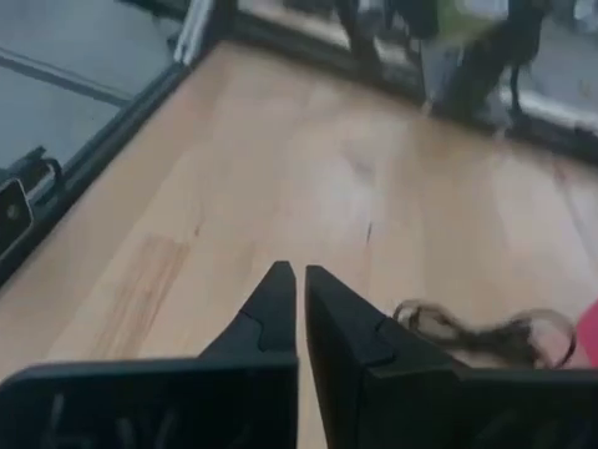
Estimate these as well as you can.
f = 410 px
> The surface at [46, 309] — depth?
The surface at [46, 309] sits about 23.9 centimeters away.
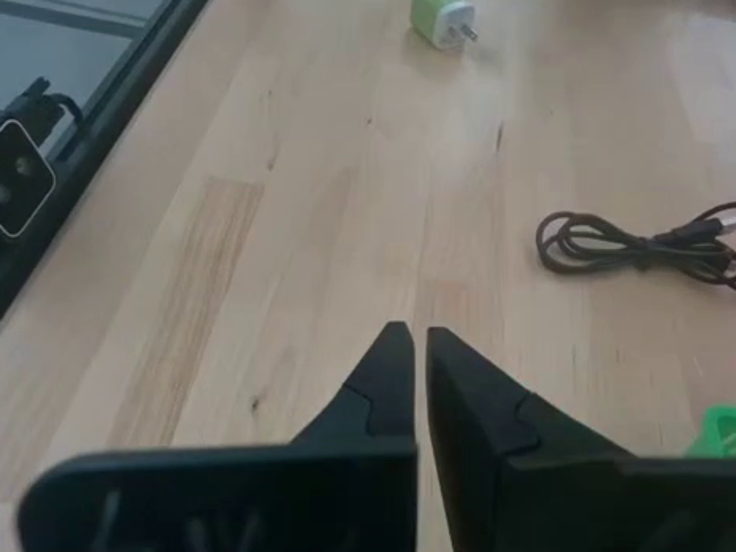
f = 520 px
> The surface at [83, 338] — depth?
The surface at [83, 338] sits about 24.1 centimeters away.
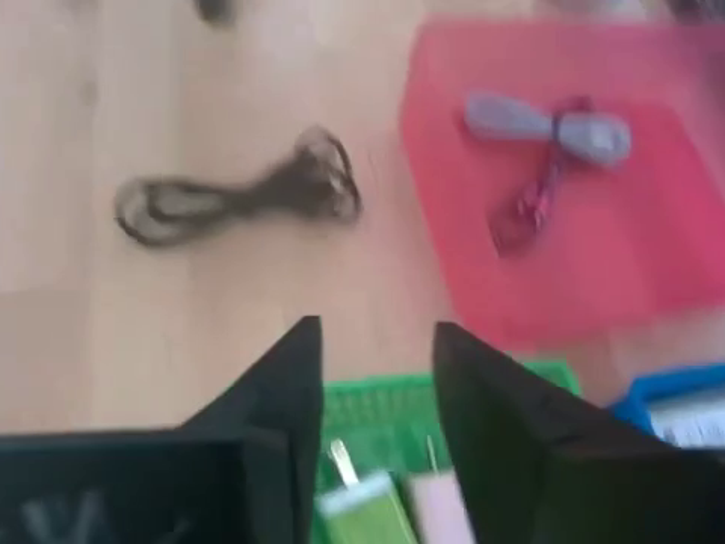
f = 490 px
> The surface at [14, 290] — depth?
The surface at [14, 290] sits about 23.2 centimeters away.
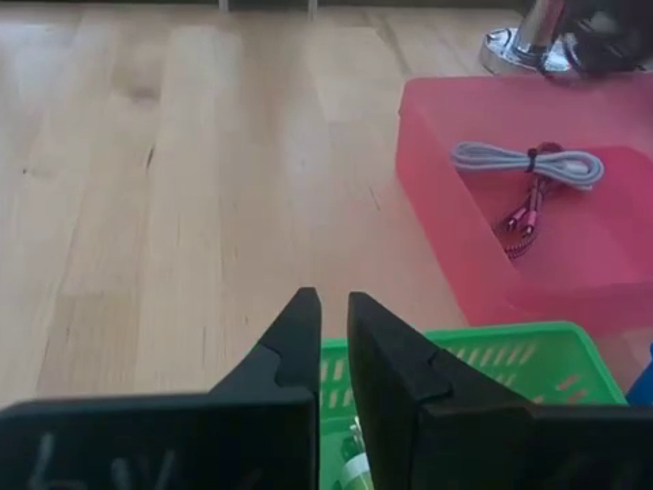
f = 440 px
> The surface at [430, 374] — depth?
The surface at [430, 374] sits about 6.7 centimeters away.
